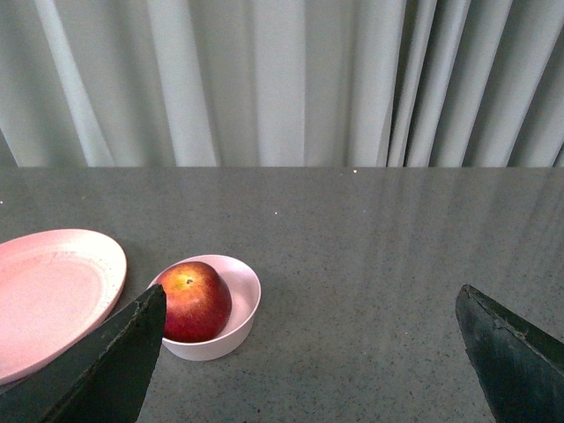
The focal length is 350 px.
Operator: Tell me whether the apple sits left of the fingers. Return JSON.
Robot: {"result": true}
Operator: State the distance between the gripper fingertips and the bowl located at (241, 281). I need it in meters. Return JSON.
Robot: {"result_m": 0.312}
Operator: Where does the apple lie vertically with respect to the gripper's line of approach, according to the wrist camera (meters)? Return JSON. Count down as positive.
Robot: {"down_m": 0.162}
